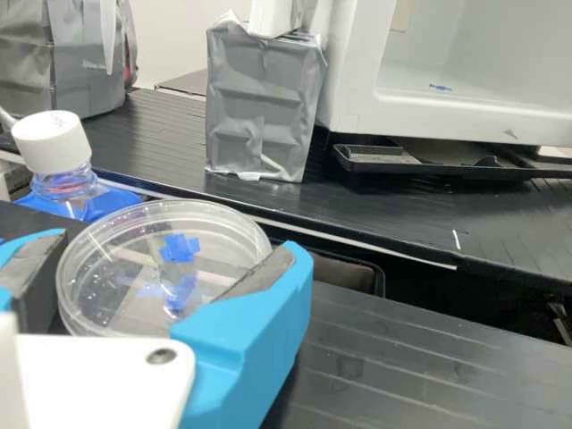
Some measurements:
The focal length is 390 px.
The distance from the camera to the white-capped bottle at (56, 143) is 24.3 cm.
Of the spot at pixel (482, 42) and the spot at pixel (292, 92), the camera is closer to the spot at pixel (292, 92).
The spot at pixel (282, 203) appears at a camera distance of 31.7 cm.
